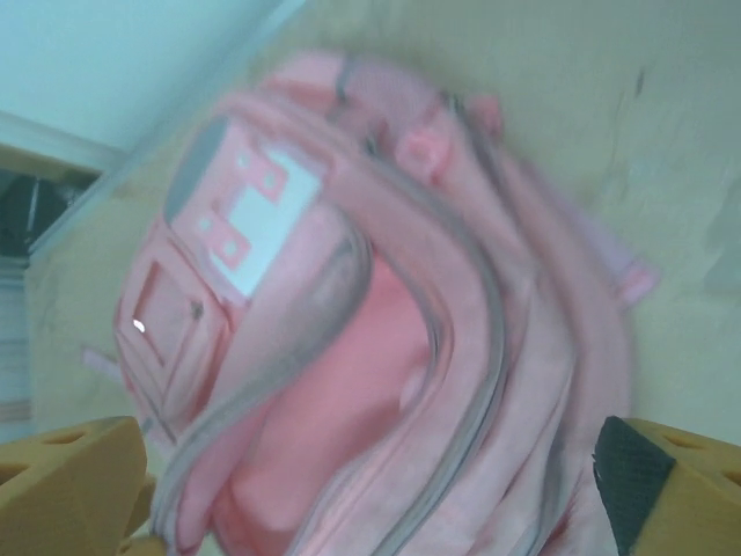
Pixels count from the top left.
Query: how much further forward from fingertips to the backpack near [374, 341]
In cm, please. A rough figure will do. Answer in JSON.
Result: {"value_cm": 18}
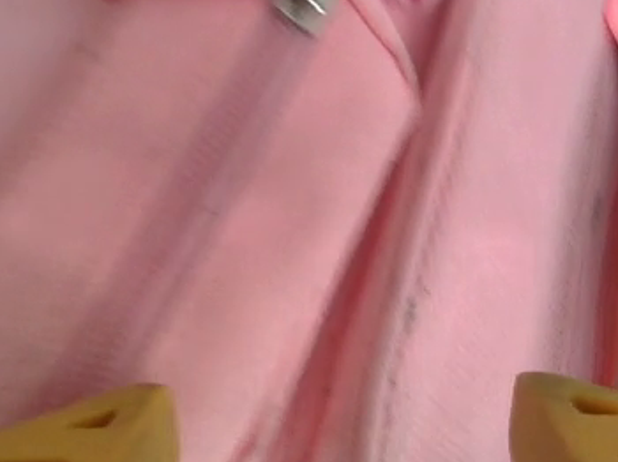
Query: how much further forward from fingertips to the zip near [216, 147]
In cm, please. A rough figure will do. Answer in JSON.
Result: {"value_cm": 5}
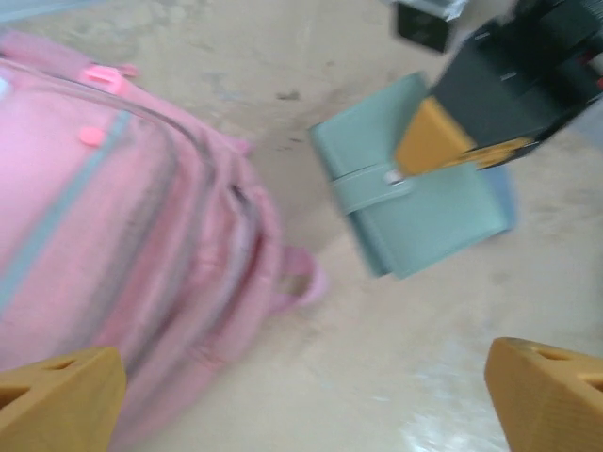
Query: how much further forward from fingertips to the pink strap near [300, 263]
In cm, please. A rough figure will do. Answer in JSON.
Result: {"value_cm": 21}
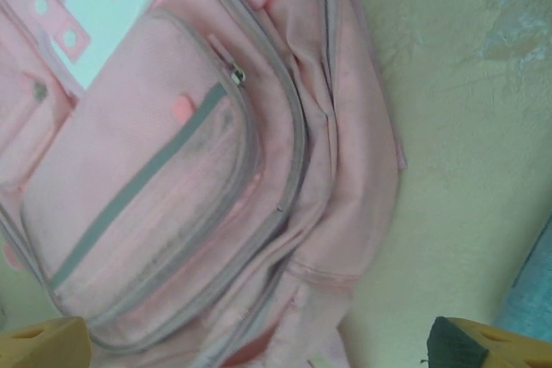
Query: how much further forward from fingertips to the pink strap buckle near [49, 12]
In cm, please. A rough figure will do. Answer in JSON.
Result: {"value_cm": 23}
